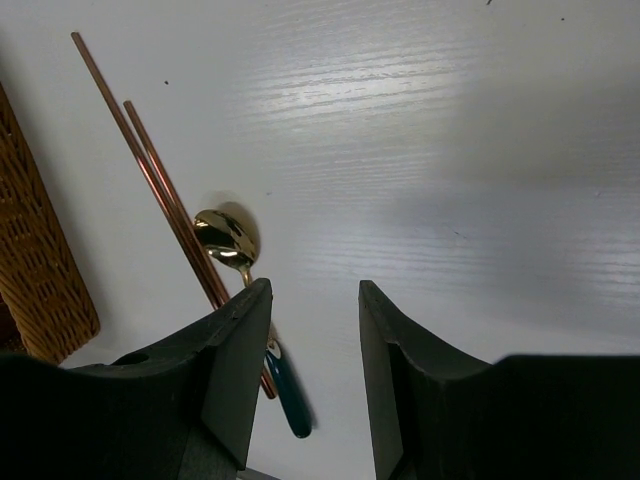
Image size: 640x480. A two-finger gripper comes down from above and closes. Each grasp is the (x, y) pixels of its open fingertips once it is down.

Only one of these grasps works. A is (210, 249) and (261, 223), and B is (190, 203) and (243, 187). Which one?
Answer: A

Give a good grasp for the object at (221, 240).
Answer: [[188, 234], [282, 244]]

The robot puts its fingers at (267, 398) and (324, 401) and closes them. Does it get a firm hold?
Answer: Yes

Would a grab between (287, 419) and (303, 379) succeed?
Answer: No

